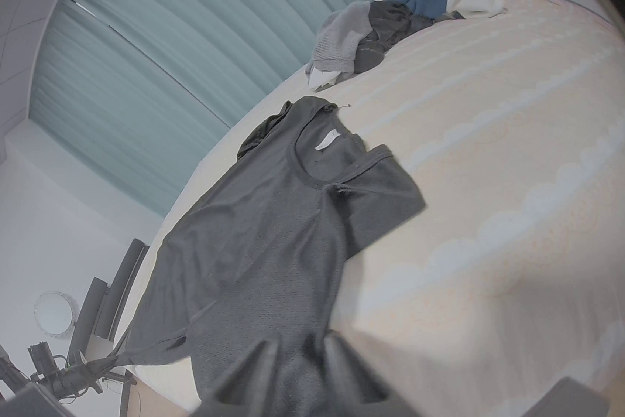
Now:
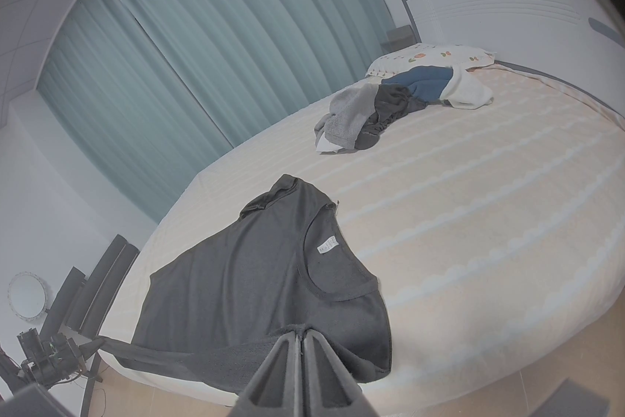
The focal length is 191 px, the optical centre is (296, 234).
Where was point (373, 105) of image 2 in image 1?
[368, 23]
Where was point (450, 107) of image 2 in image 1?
[461, 19]
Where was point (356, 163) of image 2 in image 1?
[360, 81]
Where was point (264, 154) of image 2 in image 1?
[257, 118]
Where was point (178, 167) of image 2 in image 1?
[182, 159]
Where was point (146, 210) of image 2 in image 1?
[159, 209]
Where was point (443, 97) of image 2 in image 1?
[450, 8]
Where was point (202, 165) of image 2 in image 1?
[205, 152]
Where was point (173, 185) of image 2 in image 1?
[180, 179]
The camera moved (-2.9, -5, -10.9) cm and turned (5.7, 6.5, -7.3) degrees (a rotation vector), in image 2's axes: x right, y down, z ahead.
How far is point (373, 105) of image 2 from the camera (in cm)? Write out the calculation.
In image 1: (368, 23)
Lens distortion: too large to triangulate
Depth: about 40.7 cm
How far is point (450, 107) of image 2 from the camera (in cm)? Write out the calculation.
In image 1: (461, 19)
Lens distortion: too large to triangulate
Depth: about 35.8 cm
